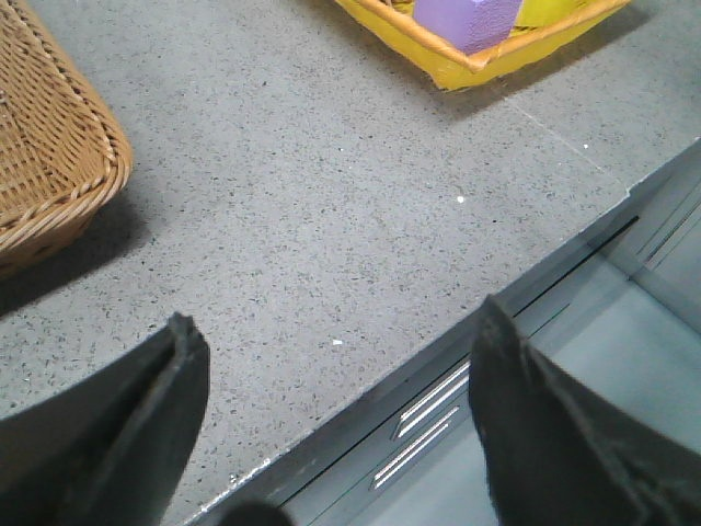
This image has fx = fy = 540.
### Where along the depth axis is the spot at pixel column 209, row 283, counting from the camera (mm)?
approximately 316 mm

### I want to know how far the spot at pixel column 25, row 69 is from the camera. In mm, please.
approximately 345 mm

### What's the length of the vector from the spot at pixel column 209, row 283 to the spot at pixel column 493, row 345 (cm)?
approximately 24.0 cm

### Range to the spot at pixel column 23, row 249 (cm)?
approximately 26.4 cm

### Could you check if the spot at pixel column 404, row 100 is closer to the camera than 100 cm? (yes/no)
yes

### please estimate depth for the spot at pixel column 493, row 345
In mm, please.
approximately 104 mm

